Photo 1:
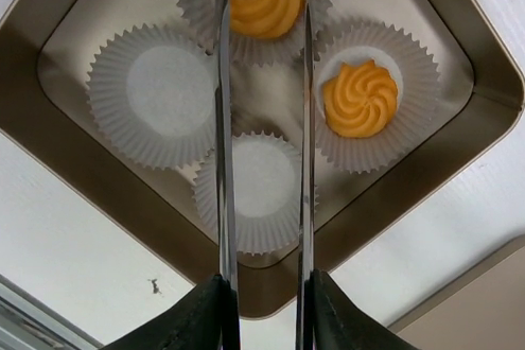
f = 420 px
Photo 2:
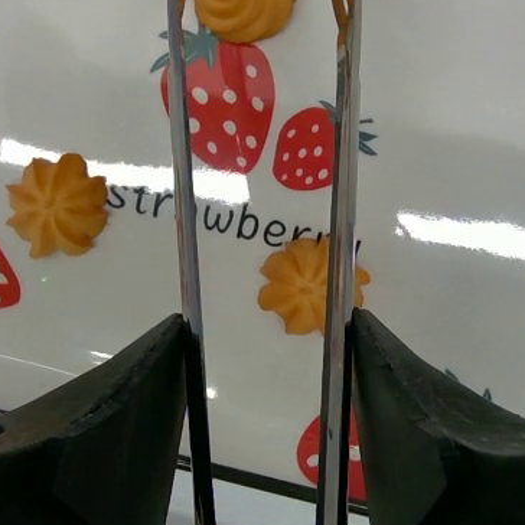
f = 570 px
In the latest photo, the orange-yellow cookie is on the left.
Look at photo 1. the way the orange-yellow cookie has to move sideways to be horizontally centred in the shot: left.
